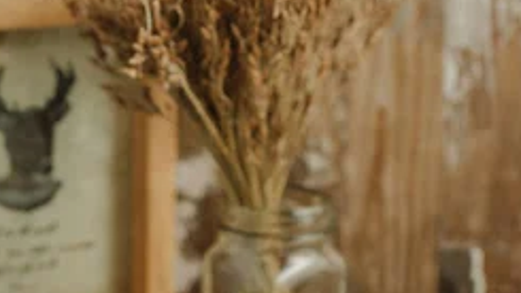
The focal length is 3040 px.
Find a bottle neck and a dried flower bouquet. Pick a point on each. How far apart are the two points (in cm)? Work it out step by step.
Bottle neck: pixel (283, 217), depth ≈ 121.7 cm
Dried flower bouquet: pixel (232, 30), depth ≈ 116.3 cm
Difference in the image plane ≈ 7.3 cm
Depth difference = 121.7 - 116.3 = 5.4 cm
Distance = sqrt(difference in the image plane^2 + depth difference^2) = sqrt(7.3^2 + 5.4^2) = 9.1 cm
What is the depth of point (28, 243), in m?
1.263
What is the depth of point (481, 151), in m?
1.327
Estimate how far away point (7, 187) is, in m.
1.252
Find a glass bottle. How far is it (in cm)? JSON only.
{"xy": [273, 262], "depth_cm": 122.3}
